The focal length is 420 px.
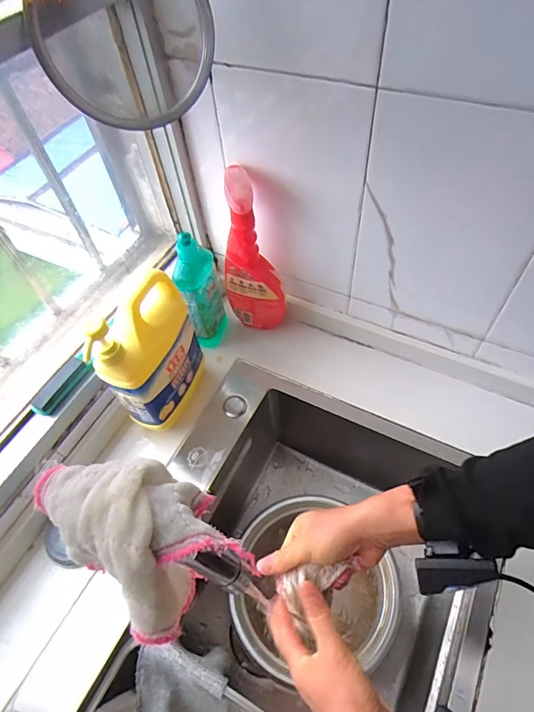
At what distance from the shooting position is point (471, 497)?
14.80 inches

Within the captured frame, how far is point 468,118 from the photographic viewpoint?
387mm

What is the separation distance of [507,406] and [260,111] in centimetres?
54.7

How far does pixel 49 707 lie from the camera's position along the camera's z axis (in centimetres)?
47.7

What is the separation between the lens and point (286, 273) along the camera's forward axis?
689 millimetres

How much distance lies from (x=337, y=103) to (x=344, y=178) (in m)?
0.144

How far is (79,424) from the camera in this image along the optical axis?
595 millimetres

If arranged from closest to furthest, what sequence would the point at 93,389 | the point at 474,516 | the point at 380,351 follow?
the point at 474,516 < the point at 93,389 < the point at 380,351

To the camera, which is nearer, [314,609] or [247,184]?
[314,609]

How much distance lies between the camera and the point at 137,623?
0.260m

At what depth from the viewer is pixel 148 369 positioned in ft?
1.701

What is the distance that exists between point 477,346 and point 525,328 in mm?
68

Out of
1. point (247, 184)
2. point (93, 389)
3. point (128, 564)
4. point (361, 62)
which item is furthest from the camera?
point (93, 389)

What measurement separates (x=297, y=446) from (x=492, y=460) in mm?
469

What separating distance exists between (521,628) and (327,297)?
513 millimetres

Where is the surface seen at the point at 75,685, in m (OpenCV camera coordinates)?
(-0.228, 0.392, 0.498)

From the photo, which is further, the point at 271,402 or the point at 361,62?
the point at 271,402

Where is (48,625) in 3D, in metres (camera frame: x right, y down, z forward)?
(-0.293, 0.360, 0.561)

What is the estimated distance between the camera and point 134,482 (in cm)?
25.4

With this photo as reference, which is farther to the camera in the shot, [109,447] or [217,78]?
[109,447]

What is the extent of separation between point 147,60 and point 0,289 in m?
0.352

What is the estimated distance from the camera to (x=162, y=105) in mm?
529

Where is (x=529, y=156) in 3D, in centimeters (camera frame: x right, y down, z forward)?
(26.2, -19.9, 41.8)
